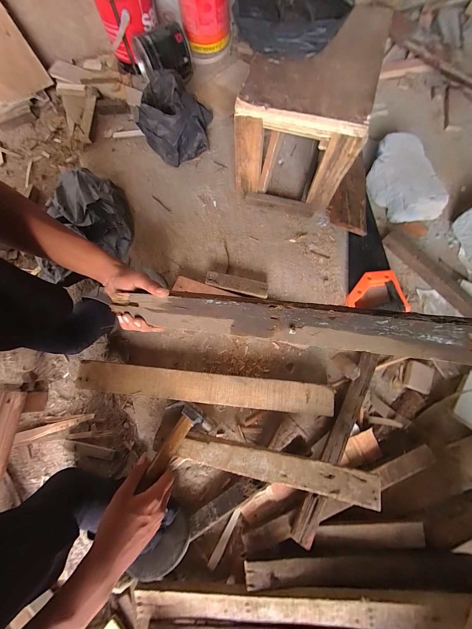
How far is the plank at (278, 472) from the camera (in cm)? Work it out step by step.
Edges: (183, 441), (381, 494)
Actual size ≈ 34.0 cm
Size in the image = √((381 − 183)² + (494 − 441)²) = 205 px
Focal length ≈ 230 px
Distance = focal length × actual size / size in the image = 230 × 34.0 / 205 = 38.1 cm
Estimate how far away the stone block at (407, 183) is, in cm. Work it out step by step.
Edges: (407, 132), (407, 222)
Actual size ≈ 21.7 cm
Size in the image = 222 − 132 = 90 px
Distance = focal length × actual size / size in the image = 230 × 21.7 / 90 = 55.5 cm
